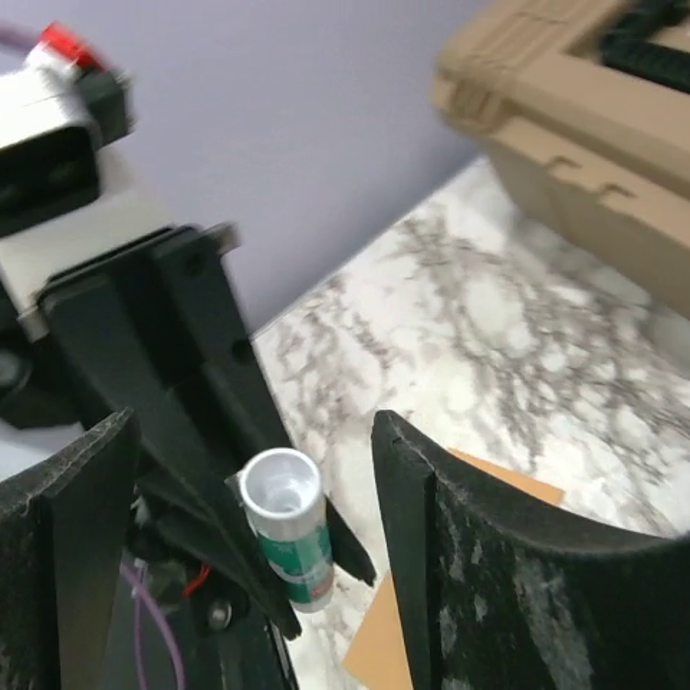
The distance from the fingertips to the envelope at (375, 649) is 0.426 m.
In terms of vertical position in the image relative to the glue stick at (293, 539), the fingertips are further up.
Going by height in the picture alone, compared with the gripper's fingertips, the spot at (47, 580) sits lower.
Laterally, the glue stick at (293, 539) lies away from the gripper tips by 0.010 m right.
